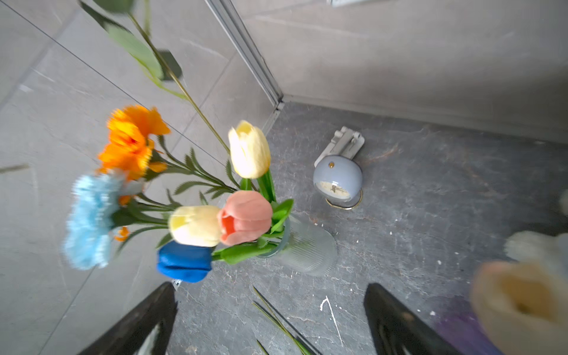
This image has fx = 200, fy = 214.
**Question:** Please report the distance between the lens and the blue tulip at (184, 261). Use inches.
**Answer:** roughly 6.2 in

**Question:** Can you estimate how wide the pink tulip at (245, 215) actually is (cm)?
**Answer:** roughly 3.8 cm

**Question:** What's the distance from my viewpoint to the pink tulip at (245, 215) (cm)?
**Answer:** roughly 13.1 cm

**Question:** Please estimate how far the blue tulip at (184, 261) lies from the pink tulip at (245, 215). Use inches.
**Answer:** roughly 2.7 in

